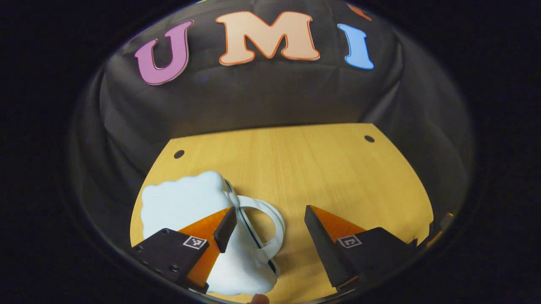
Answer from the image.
Operator: Is the surface at (326, 80) nearer to the camera than the surface at (288, 118), or the other way round?
Robot: surface at (326, 80)
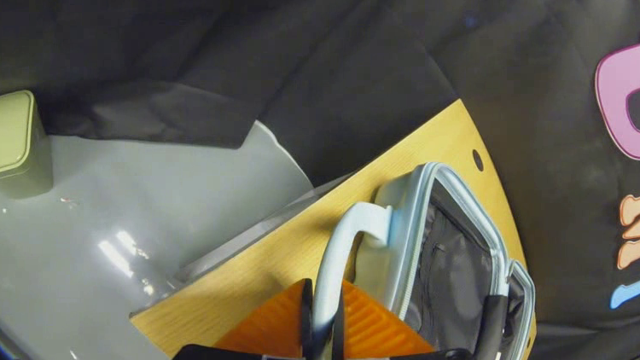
Operator: Is the glossy grey floor at pixel (125, 246) nearer to the camera than the suitcase at pixel (457, 254), or the other way round?
Robot: suitcase
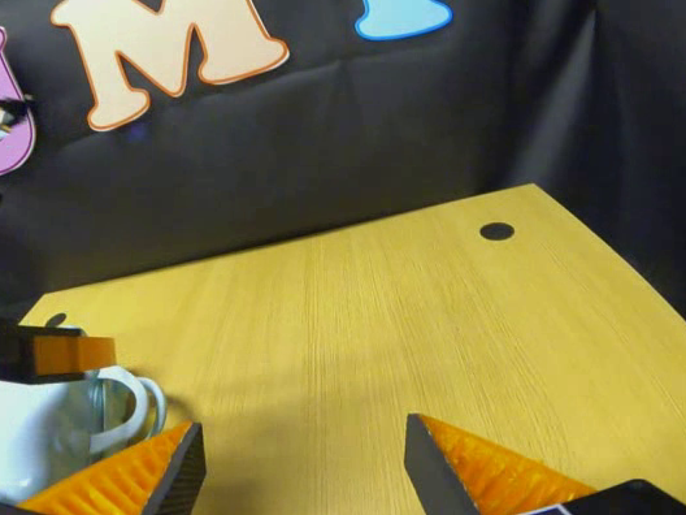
Operator: Is the surface at (83, 163) nearer to the camera than the table at pixel (454, 343), or the other way round?
Robot: table at pixel (454, 343)
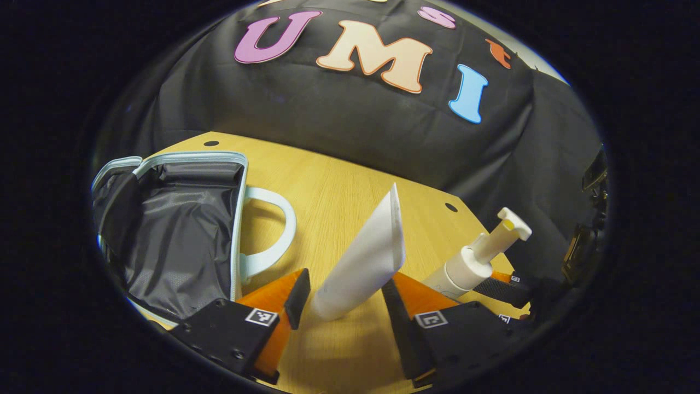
Operator: Is the surface at (300, 285) nearer to the camera than the surface at (222, 138), or the other way round?
Robot: surface at (300, 285)
